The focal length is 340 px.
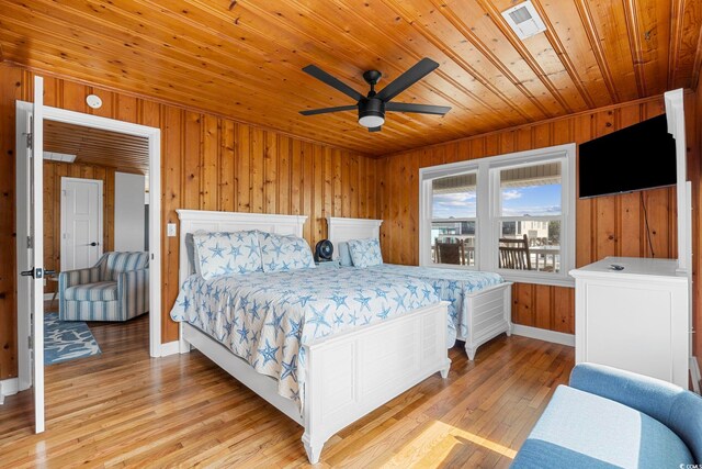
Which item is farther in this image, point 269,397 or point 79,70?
point 79,70

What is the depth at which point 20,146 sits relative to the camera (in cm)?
246

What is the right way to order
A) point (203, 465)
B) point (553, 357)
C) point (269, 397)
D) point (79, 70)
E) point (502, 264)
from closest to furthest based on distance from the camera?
point (203, 465), point (269, 397), point (79, 70), point (553, 357), point (502, 264)

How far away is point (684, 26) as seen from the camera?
195 centimetres

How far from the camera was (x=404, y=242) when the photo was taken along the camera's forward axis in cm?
496

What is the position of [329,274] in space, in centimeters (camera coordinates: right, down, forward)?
(-19, 36, 306)

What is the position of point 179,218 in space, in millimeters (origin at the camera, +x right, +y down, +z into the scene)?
(-1636, -157, 3215)

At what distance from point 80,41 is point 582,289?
3.48m

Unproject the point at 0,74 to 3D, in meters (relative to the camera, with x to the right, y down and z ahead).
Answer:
(-2.48, -1.13, 2.39)

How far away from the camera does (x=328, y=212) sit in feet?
15.2

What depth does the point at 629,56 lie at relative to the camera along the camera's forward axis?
2.31 meters

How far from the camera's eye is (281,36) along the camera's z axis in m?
2.09

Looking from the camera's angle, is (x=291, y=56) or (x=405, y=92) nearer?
(x=291, y=56)

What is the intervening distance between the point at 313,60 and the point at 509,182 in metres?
2.75

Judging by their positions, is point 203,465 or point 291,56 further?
point 291,56

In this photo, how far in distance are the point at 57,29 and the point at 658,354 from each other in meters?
3.87

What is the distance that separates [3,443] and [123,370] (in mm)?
944

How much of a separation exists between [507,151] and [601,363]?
2617 mm

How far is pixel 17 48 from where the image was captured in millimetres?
2246

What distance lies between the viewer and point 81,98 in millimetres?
2746

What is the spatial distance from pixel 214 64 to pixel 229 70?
127 millimetres

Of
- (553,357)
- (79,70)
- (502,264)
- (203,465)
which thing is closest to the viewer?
(203,465)

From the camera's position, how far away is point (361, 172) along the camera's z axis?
5102 millimetres
